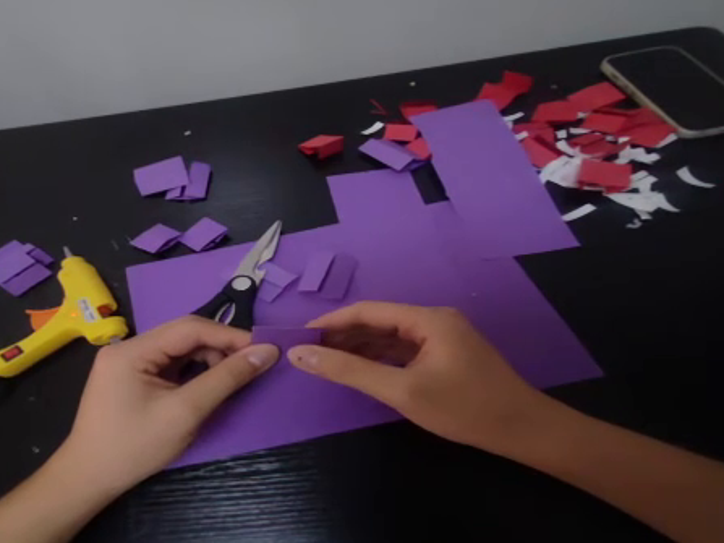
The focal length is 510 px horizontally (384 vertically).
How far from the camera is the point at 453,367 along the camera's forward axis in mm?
257

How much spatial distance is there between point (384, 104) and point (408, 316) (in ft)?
1.184

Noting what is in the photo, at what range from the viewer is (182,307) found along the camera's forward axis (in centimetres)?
37.6

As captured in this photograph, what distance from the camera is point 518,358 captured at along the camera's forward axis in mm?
364

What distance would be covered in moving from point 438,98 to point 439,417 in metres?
0.430

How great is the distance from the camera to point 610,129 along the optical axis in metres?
0.509

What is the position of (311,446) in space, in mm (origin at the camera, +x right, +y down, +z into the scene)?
(-33, 150, 324)

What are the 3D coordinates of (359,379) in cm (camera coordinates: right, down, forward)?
(-0.2, 7.1, 25.5)

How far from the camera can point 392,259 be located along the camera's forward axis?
0.414 meters

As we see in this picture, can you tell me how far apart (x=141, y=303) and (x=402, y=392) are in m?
0.233

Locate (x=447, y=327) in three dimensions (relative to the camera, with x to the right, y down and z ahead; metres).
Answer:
(0.042, 0.039, 0.274)

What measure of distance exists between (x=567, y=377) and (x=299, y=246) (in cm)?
22.5

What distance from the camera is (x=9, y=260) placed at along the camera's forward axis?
0.387 metres

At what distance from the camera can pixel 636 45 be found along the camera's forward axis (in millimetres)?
581

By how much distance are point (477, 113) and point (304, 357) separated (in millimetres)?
363

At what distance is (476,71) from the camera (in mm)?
563

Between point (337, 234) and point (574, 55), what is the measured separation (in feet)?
1.170

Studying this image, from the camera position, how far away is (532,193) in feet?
1.484
